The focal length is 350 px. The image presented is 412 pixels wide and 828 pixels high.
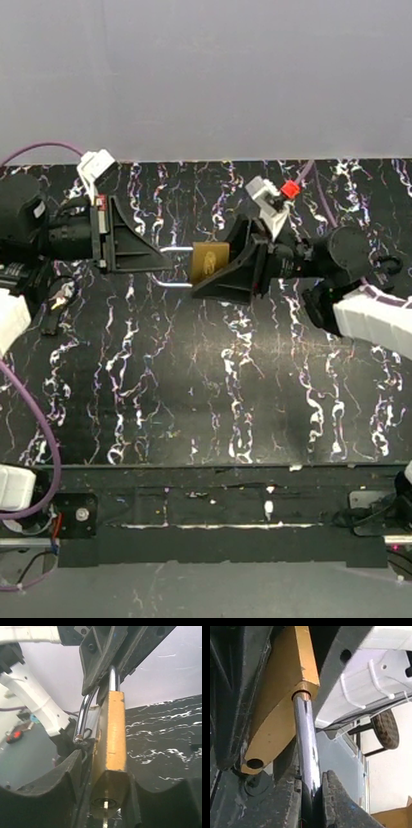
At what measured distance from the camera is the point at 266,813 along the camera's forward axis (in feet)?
0.301

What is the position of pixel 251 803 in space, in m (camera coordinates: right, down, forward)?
(-0.104, 0.135, 0.618)

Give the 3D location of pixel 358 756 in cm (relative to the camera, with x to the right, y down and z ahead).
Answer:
(16.0, 9.9, 117.6)

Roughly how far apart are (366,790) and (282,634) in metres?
0.990

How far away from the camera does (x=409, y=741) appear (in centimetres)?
295.9

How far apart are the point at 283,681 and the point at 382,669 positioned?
1.223 feet

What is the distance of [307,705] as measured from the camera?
0.460 feet

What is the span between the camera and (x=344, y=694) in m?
0.551

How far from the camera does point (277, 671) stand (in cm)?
17.3

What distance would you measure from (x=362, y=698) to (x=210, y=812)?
0.950 ft

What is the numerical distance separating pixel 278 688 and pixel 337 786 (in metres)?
0.067

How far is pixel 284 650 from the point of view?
0.176 m

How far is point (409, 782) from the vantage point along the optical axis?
108.81 inches

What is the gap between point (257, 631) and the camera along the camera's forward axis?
171 mm

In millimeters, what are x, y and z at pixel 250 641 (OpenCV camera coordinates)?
(-29, -41, 171)

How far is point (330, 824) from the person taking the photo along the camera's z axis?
0.085 meters
